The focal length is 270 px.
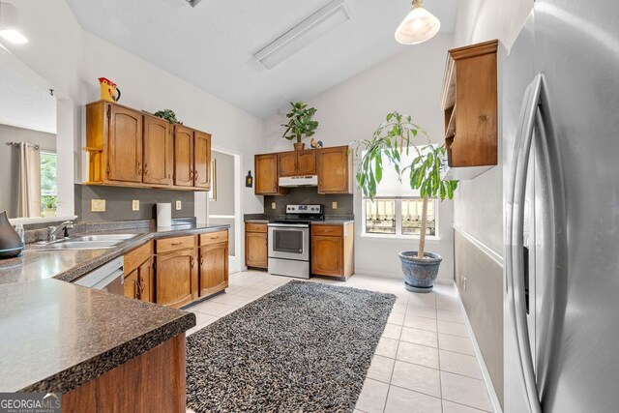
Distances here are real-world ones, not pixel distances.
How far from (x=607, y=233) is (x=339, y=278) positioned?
3866mm

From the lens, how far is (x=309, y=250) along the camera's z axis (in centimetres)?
422

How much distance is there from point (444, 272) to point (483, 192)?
7.62 feet

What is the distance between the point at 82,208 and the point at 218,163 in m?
3.02

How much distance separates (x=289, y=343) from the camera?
219 cm

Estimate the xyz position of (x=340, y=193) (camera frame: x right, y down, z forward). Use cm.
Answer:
(54, -21, 456)

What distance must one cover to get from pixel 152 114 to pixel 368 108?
3.17 metres

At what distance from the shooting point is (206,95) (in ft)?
12.4

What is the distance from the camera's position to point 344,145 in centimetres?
443

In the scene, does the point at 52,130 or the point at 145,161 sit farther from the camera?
the point at 145,161

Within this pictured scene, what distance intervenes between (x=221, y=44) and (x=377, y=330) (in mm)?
3508

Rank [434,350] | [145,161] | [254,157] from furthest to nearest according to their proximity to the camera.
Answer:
[254,157] > [145,161] > [434,350]

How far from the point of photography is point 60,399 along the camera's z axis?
0.44 meters

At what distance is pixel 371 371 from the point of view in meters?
1.87

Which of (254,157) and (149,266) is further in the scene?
(254,157)

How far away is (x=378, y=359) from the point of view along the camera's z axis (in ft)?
6.63

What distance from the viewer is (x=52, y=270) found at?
1.12m

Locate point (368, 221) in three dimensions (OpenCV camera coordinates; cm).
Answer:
(101, 26, 453)

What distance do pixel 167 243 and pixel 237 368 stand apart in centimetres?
141

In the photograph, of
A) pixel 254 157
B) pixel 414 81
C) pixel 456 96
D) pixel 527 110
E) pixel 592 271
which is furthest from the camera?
pixel 254 157

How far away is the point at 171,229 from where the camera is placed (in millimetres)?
2809

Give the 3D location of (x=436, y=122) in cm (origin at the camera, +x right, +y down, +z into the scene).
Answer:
(190, -126, 400)

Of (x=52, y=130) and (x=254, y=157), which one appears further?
(x=254, y=157)
